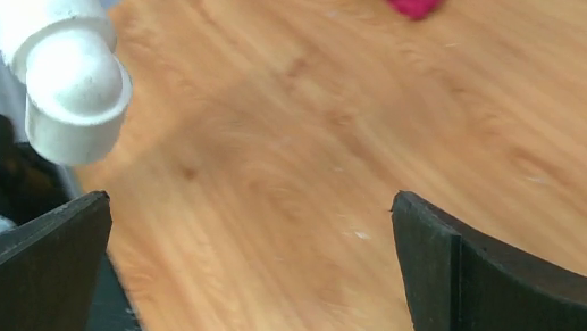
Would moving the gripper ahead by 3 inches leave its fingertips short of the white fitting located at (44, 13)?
No.
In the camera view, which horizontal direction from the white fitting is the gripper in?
right
